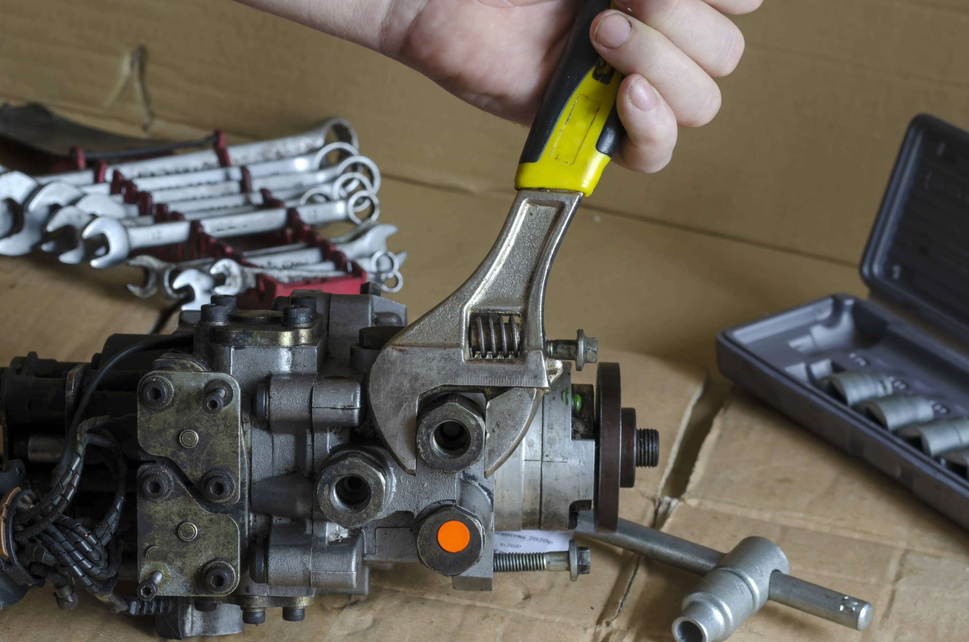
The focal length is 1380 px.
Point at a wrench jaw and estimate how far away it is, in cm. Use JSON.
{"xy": [450, 337], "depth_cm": 54.9}
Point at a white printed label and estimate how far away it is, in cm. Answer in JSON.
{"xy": [531, 541], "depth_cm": 65.5}
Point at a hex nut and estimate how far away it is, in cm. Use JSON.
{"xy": [352, 488], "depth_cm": 55.8}
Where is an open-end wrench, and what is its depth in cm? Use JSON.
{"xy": [214, 159], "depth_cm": 94.9}
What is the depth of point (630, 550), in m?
0.656
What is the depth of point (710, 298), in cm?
91.4
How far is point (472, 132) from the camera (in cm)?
102.4
